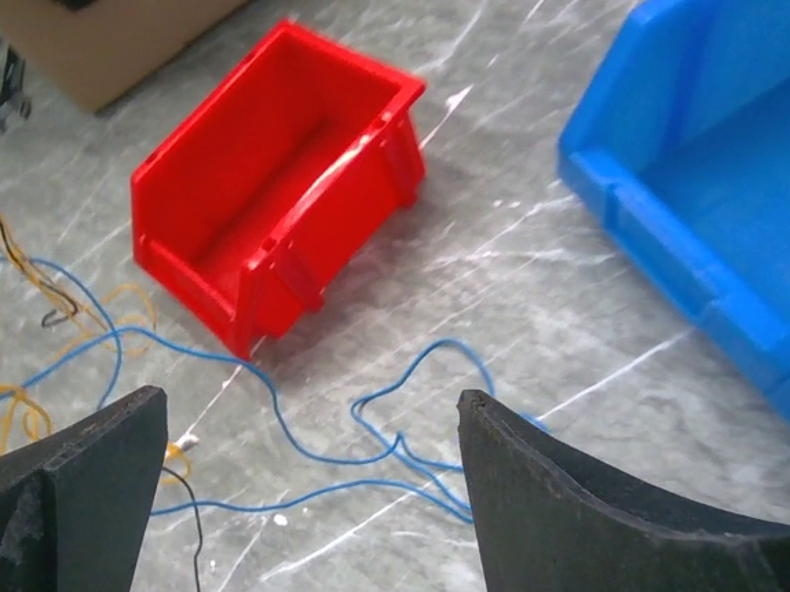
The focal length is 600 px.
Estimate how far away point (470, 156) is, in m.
0.387
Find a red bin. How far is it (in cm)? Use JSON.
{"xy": [271, 185], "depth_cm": 42.9}
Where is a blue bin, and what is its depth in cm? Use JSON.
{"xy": [732, 138], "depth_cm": 33.2}
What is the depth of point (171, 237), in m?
0.399
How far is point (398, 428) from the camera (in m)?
0.331
